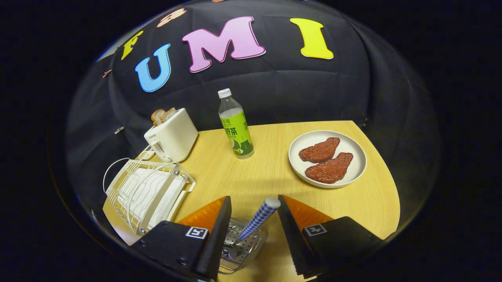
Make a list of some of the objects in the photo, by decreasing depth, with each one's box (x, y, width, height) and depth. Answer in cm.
bread slice: [151, 109, 15, 18]; 36.2 cm
white toaster: [144, 108, 54, 55]; 35.8 cm
brown steak: [299, 137, 41, 26]; 28.8 cm
green tea bottle: [218, 89, 36, 70]; 28.1 cm
brown steak: [305, 152, 48, 32]; 23.3 cm
white plate: [289, 130, 78, 58]; 22.5 cm
blue checkered handle utensil: [234, 197, 46, 47]; 8.0 cm

